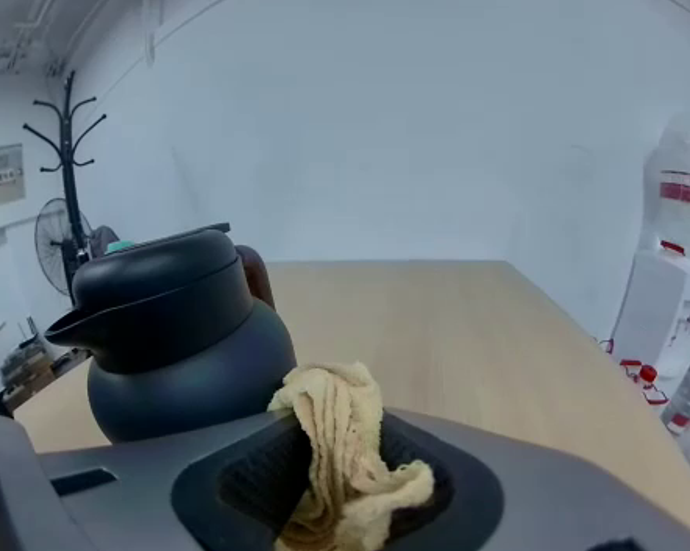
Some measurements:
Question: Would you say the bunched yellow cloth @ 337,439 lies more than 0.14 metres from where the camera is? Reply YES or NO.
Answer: NO

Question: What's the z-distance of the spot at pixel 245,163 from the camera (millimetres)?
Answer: about 1005 millimetres

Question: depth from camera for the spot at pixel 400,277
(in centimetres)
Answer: about 74.0 centimetres

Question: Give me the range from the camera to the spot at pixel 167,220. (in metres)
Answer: about 1.261 metres

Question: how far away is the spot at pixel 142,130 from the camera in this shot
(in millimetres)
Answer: about 1099 millimetres

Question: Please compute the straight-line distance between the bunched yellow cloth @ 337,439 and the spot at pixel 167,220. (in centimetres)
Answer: about 166.5 centimetres

